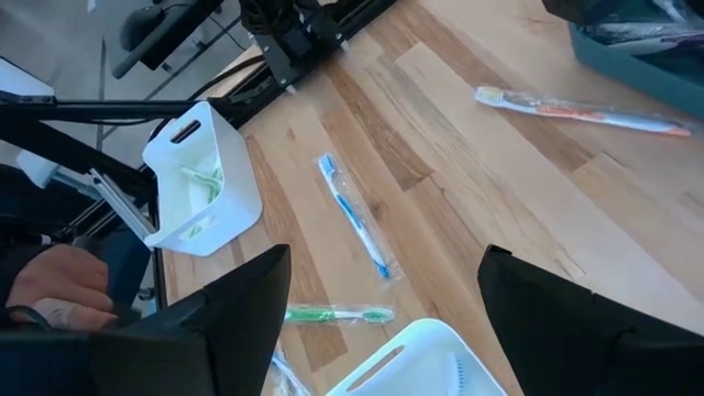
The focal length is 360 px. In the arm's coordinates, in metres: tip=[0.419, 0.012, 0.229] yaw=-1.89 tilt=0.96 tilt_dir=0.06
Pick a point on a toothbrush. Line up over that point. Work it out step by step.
Toothbrush: at (326, 163)
Spot straight below the gripper: (499, 346)
Offset right in the picture ≈ -0.171 m
Offset up in the picture ≈ 0.230 m
Picture right, in the arm's axes = (cos(yaw), sin(yaw)) = (cos(-1.89), sin(-1.89)) = (-0.314, -0.949)
Picture up, in the arm's axes = (-sin(yaw), cos(yaw)) = (0.949, -0.314)
Move = offset right × picture right + offset up × picture up = -0.171 × (-0.314, -0.949) + 0.230 × (0.949, -0.314) = (0.272, 0.090) m
Target = tip + move = (0.419, 0.012) + (0.272, 0.090) = (0.691, 0.102) m
Distance to move = √(0.272² + 0.090²) = 0.287 m
Lined up before moving (within 0.02 m)? 0.287 ≥ 0.02, so no
